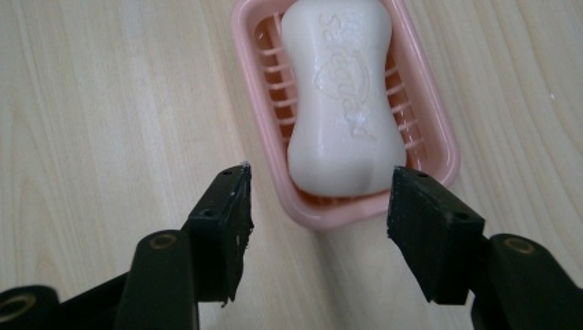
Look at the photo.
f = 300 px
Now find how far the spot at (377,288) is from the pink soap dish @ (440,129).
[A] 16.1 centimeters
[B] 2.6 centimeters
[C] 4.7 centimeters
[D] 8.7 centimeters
D
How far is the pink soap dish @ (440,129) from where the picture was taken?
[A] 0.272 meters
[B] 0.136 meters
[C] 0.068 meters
B
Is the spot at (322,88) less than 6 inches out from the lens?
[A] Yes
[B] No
A
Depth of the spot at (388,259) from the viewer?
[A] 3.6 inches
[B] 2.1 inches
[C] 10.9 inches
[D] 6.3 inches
D
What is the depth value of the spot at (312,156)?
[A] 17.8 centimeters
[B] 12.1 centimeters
B
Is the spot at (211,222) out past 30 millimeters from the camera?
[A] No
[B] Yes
B
